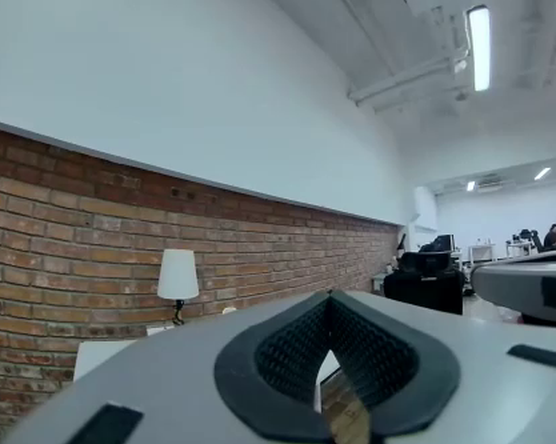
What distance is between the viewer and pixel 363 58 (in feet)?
5.40

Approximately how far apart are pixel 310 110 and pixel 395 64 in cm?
152.5

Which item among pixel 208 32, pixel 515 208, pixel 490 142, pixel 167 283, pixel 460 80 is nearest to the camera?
pixel 167 283

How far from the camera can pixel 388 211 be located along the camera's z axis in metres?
2.27

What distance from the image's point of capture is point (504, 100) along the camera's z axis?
1555 millimetres

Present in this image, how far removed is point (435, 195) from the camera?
490.5 centimetres

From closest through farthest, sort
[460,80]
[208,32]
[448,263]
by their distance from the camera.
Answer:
[208,32]
[448,263]
[460,80]

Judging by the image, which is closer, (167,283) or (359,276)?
(167,283)

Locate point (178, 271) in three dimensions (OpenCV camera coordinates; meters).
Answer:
(-0.364, 0.180, 0.726)

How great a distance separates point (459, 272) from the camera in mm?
874

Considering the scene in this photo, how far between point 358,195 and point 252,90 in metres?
1.26

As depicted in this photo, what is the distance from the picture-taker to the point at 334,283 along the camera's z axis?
1614 millimetres

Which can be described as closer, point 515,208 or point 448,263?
point 448,263

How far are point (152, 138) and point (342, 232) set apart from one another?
1546 mm

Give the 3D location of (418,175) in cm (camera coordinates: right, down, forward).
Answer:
(232.1, -76.3, 276.5)

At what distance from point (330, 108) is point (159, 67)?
135.2cm

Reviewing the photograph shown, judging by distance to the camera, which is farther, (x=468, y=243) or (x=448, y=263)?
(x=468, y=243)

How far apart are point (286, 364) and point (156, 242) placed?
909 millimetres

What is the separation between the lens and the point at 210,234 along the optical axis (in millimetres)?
991

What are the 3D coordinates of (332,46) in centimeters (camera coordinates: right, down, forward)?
(46.2, -179.5, 154.8)

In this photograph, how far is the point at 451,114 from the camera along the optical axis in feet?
7.40

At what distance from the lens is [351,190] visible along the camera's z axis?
5.463 feet

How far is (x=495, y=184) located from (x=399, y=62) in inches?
207.46
